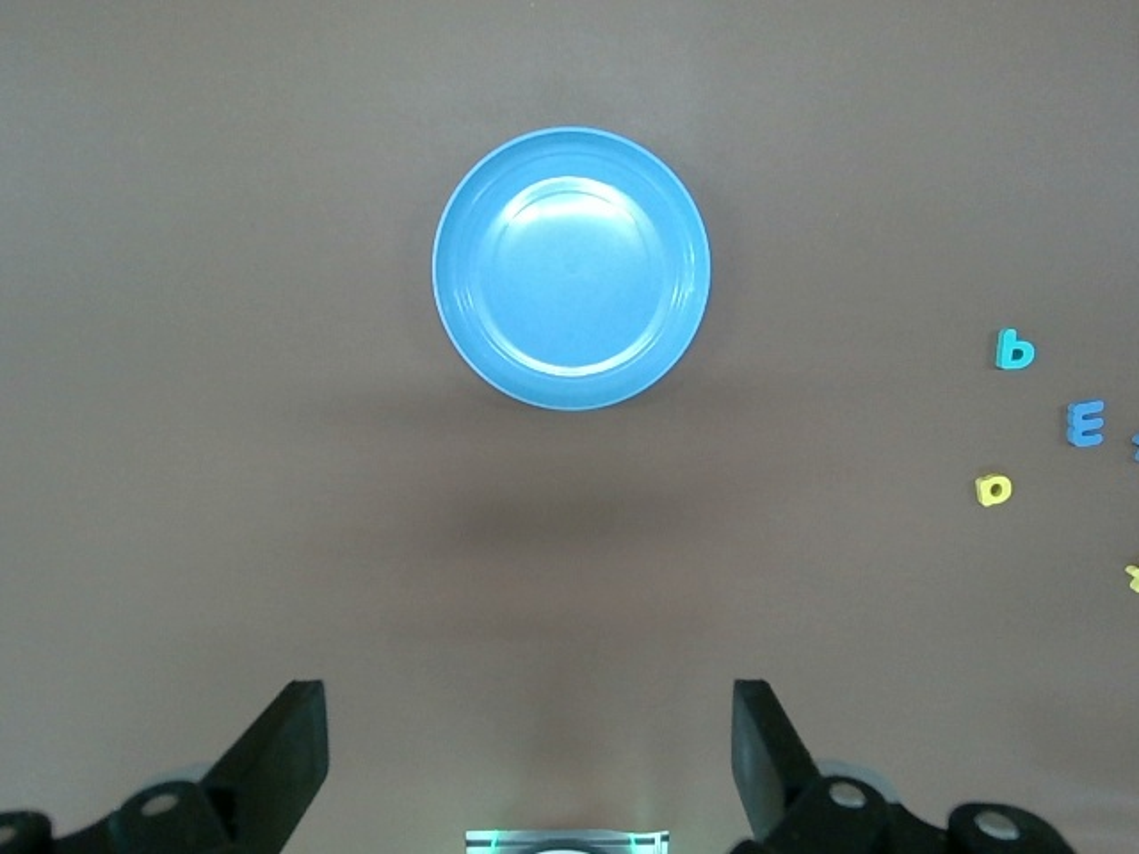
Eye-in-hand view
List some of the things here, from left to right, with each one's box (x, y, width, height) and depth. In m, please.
blue plate: [432, 128, 278, 283]; 0.506 m
yellow letter: [975, 473, 38, 34]; 0.561 m
blue letter: [995, 327, 41, 43]; 0.529 m
blue letter: [1066, 400, 39, 48]; 0.543 m

